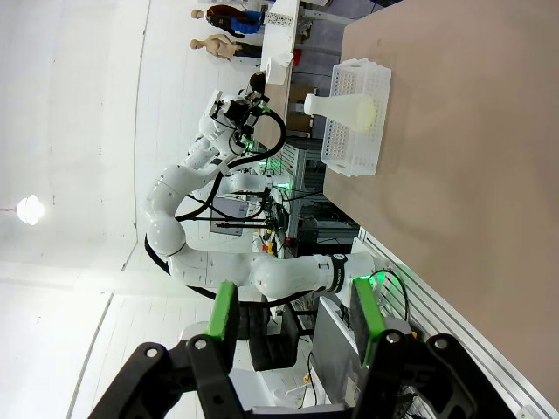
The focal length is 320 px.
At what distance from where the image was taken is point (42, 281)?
137.27 inches

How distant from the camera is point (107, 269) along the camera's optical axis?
4.195 m

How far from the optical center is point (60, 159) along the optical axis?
4267 millimetres

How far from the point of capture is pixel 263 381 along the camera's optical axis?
4.584 feet

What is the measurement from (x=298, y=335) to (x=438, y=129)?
2.160 metres

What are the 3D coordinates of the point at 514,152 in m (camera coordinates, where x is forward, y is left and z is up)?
(0.369, -0.338, 0.089)

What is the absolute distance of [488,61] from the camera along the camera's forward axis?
1.303 feet

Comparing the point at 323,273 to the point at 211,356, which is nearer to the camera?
the point at 211,356

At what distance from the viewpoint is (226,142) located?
0.891 meters

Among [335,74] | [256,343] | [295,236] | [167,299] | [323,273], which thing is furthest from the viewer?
[167,299]

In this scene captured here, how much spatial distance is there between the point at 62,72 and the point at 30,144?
1306 mm

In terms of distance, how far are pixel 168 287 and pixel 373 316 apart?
14.351 ft

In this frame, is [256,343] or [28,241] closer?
[256,343]

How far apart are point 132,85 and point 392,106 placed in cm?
475.3

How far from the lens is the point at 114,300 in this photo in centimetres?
356.2

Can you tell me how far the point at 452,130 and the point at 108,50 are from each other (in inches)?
204.56

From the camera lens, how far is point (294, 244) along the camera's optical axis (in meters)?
2.339

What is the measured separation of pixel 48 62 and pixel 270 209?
4613 millimetres

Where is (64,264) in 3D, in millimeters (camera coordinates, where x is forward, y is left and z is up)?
(3992, 3306, -783)

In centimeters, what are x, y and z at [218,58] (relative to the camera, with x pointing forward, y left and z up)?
(450.6, 98.7, 243.5)

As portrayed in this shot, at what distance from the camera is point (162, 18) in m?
4.053

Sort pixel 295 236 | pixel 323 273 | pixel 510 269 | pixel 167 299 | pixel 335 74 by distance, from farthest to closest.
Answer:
pixel 167 299 > pixel 295 236 > pixel 323 273 > pixel 335 74 > pixel 510 269

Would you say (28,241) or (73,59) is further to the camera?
(28,241)
